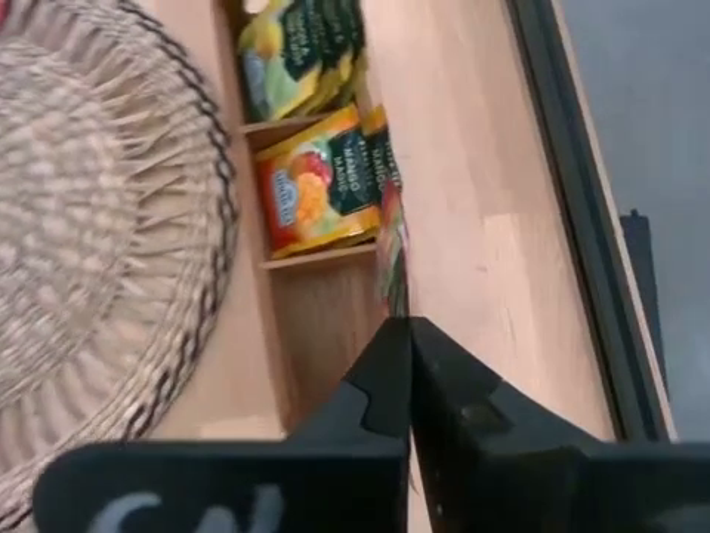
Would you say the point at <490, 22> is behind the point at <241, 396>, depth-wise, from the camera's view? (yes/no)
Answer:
yes
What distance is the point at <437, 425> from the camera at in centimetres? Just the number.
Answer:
7.4
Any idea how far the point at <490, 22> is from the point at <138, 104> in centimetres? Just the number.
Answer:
24.3
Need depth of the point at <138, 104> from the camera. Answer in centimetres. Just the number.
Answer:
30.4
